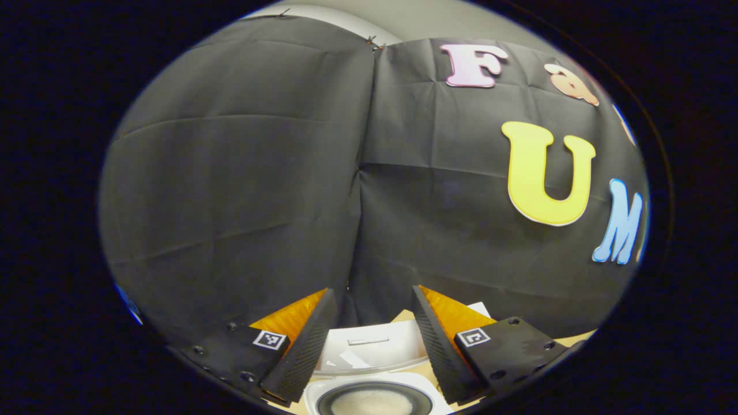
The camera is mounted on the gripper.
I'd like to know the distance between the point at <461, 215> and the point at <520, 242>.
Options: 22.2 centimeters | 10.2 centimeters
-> 22.2 centimeters
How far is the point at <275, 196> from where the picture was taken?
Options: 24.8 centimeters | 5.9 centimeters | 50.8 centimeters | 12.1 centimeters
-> 50.8 centimeters
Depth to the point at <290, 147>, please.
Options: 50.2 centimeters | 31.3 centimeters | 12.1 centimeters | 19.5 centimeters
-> 50.2 centimeters
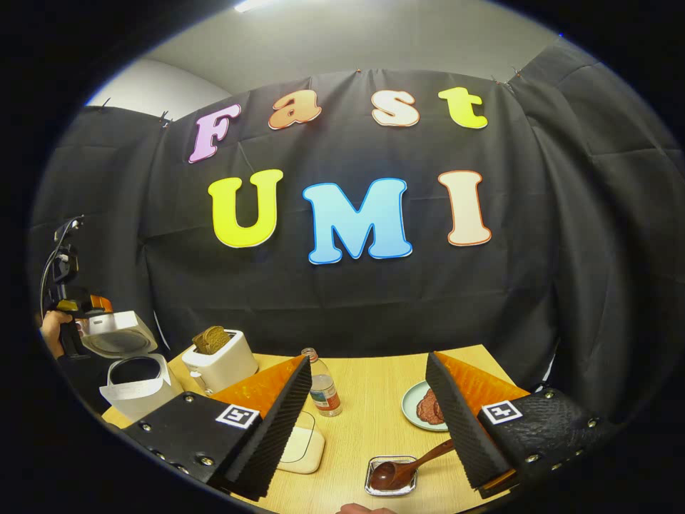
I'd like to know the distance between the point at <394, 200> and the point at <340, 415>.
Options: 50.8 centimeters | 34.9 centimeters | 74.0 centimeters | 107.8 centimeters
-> 74.0 centimeters
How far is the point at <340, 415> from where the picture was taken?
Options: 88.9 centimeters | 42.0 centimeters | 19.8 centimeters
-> 42.0 centimeters
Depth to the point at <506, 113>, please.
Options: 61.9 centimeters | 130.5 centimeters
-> 61.9 centimeters
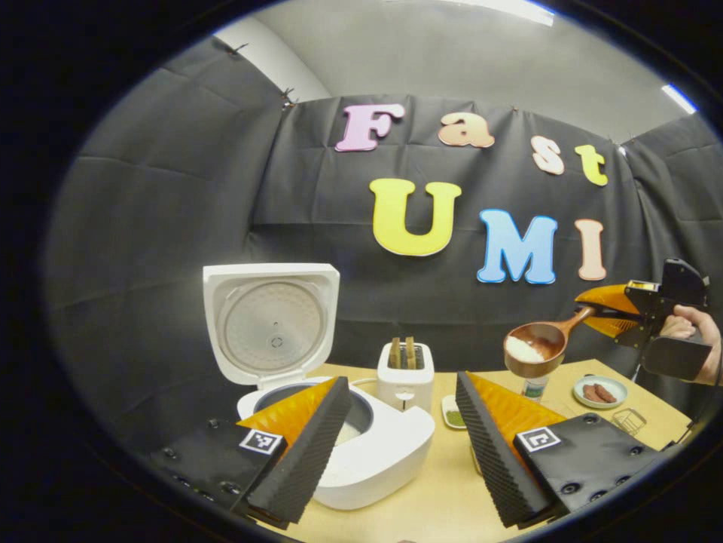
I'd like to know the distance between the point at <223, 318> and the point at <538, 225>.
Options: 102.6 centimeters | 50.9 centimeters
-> 102.6 centimeters
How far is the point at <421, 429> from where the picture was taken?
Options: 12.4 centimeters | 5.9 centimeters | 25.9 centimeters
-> 25.9 centimeters
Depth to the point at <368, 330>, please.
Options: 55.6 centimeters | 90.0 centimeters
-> 90.0 centimeters
